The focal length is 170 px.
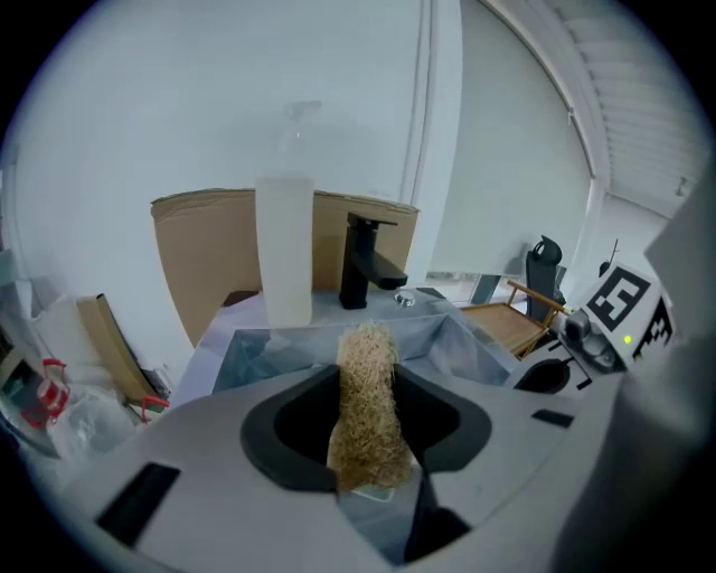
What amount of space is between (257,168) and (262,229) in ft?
0.688

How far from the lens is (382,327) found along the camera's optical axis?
4.14 inches

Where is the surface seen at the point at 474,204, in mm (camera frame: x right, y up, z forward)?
(538, 376, 659)

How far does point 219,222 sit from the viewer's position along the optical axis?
10.38 inches

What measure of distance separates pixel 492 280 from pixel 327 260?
4.182 ft

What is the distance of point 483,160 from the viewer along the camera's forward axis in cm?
56.1

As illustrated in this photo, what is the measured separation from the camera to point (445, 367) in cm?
33.8

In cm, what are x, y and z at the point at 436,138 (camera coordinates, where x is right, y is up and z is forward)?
(18.1, 34.6, 30.4)

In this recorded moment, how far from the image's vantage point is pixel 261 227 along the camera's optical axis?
174 millimetres

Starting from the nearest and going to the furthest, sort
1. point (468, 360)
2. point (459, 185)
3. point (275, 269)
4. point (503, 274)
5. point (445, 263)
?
point (275, 269), point (468, 360), point (459, 185), point (445, 263), point (503, 274)

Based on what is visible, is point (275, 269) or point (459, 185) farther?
point (459, 185)

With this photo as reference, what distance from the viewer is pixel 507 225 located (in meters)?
0.783

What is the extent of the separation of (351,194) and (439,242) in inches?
20.29

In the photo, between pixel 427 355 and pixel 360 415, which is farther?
pixel 427 355

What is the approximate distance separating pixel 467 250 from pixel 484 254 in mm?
177

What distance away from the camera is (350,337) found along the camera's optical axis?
4.11 inches

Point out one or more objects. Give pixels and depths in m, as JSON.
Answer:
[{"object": "scrubber", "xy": [366, 409], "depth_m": 0.081}]

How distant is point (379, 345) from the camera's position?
0.323 feet
